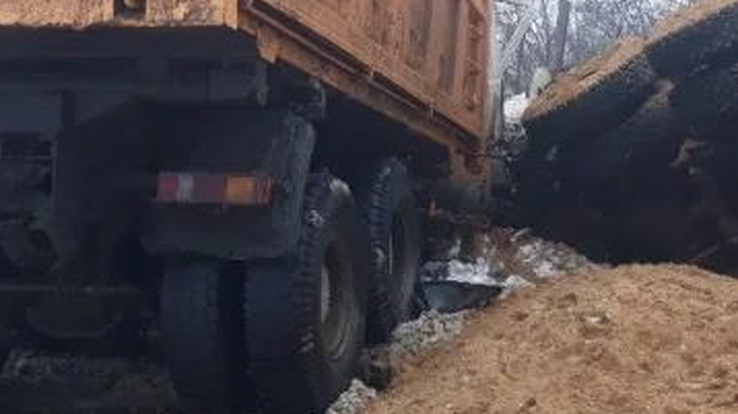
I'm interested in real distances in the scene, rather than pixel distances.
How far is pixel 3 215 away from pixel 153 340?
3.21 feet

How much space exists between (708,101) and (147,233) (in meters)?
3.56

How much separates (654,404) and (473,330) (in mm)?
1571

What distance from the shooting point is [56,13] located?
4219 mm

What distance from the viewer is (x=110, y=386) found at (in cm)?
637

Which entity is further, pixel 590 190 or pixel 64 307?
pixel 590 190

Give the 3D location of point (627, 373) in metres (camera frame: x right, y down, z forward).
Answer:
(1.03, 0.66, 5.22)

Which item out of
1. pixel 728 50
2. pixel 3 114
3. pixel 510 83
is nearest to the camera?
pixel 3 114

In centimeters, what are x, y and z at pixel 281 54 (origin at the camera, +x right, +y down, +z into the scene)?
(-31, -55, 472)

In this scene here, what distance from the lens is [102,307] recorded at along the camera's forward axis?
544 centimetres

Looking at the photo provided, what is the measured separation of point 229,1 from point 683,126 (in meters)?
4.04

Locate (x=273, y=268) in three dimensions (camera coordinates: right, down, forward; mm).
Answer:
(-359, 231, 5033)

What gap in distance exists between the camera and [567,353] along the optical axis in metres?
5.47

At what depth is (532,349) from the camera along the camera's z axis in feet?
18.4

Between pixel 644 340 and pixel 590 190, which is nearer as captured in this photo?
pixel 644 340

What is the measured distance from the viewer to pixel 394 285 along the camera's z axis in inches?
267

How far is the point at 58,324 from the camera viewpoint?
5610 mm

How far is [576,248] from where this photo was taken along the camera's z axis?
8.74 m

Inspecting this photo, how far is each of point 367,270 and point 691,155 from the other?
100 inches

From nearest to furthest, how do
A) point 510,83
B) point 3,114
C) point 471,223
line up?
1. point 3,114
2. point 471,223
3. point 510,83

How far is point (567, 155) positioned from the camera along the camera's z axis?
8187 millimetres

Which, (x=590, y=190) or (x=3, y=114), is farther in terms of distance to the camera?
(x=590, y=190)

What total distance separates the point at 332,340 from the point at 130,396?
1130 millimetres
